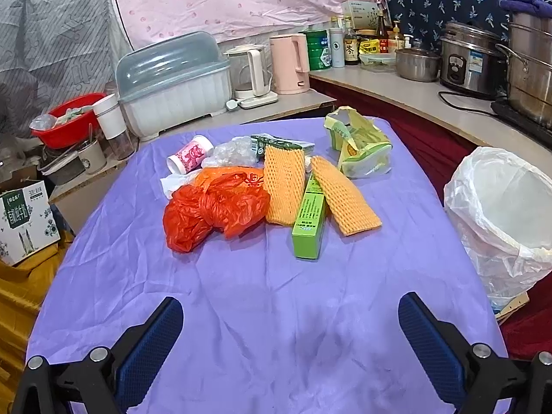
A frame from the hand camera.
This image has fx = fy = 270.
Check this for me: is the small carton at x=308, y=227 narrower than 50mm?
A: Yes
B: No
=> A
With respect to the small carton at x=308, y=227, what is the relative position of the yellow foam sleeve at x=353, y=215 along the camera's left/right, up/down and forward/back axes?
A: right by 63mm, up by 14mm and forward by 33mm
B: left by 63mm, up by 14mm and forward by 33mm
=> A
